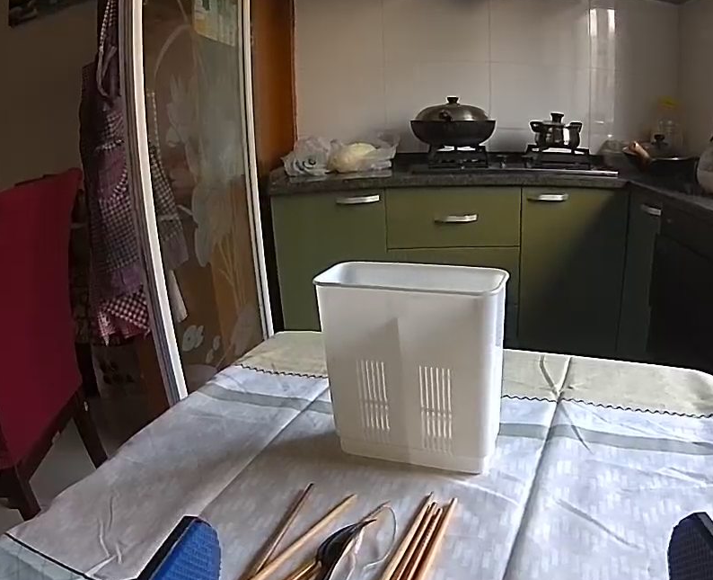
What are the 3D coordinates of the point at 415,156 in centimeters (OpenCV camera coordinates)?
(23.0, -55.5, 223.4)

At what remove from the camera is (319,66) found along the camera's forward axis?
229.0 centimetres

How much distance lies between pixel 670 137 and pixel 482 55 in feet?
2.88

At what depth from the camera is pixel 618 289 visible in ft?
6.21

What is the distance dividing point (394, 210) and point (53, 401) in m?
1.24

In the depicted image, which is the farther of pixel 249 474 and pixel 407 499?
pixel 249 474

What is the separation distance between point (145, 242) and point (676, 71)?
2.32m

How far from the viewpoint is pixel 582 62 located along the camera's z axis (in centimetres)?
216.8

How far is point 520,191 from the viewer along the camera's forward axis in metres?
1.83

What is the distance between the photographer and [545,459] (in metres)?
0.43

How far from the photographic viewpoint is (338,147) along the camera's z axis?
2028 millimetres

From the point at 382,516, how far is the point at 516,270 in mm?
1645

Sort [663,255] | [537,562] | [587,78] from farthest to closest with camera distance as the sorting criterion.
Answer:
[587,78]
[663,255]
[537,562]

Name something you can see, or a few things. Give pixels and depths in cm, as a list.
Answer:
- white slotted utensil holder [414,369]: 41.3 cm
- grey-and-teal cloth [602,551]: 31.9 cm
- red chair [20,317]: 104.6 cm

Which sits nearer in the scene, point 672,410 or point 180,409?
point 672,410

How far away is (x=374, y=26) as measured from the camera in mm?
2218

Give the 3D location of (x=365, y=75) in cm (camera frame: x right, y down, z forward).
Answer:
(1.3, -93.0, 228.5)

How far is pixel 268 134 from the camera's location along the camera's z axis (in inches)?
78.28
